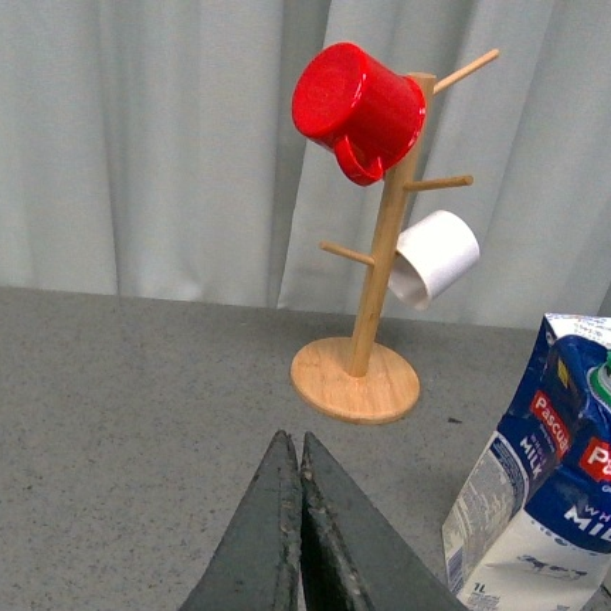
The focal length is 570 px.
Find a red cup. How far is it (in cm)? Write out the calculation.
Pixel: (359, 109)
Opposite edges: (310, 62), (406, 152)
Size in the image = √((406 − 310)² + (152 − 62)²) = 132 px
Actual size ≈ 9.3 cm
Depth = focal length × actual size ÷ size in the image = 570 × 9.3 ÷ 132 = 40.2 cm
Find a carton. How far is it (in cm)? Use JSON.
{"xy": [549, 502], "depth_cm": 30.0}
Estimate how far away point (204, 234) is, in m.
0.651
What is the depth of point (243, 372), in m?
0.586
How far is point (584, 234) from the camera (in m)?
0.621
